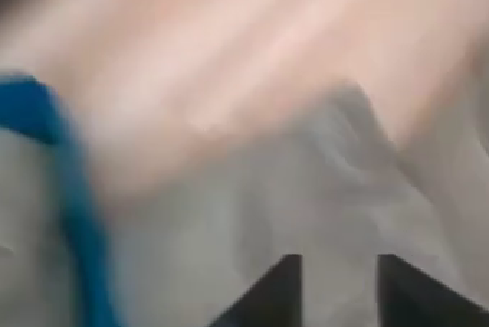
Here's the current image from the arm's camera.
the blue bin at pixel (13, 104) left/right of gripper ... Left.
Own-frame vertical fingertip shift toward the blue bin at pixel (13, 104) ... Up.
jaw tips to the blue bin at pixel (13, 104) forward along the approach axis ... 6 inches.
